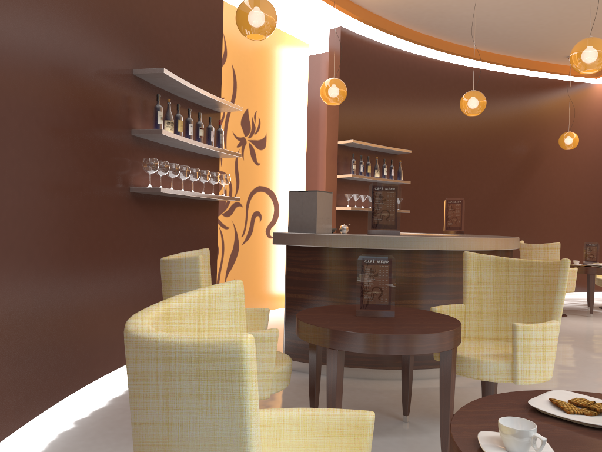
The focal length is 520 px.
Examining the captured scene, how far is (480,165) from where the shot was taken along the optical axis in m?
8.59

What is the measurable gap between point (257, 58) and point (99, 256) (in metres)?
4.09

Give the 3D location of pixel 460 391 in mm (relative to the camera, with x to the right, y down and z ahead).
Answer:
(1140, 1186, 3736)

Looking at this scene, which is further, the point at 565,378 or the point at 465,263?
the point at 565,378

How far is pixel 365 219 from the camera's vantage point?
7.34 metres

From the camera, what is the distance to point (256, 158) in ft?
22.1

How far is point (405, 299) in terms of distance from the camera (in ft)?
12.9

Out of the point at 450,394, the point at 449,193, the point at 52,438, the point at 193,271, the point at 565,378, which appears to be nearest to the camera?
the point at 193,271

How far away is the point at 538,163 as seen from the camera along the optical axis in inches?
353

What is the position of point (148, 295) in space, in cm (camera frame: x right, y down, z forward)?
(-121, 55, 413)

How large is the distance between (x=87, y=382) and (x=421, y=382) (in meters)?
2.36

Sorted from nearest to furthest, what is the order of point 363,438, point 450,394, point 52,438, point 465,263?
point 363,438 < point 450,394 < point 52,438 < point 465,263

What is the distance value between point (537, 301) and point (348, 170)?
164 inches

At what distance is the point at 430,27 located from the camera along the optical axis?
740cm

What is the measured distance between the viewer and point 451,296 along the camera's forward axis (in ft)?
13.2

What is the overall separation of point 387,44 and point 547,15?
7.04ft

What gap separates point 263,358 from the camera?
2393 millimetres

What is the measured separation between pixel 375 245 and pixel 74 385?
2232 mm

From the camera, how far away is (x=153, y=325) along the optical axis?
1004 millimetres

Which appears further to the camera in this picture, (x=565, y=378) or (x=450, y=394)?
(x=565, y=378)

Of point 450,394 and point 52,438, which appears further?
point 52,438

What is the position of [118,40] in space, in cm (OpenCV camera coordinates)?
(-127, -129, 363)

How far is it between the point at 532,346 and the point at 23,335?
103 inches
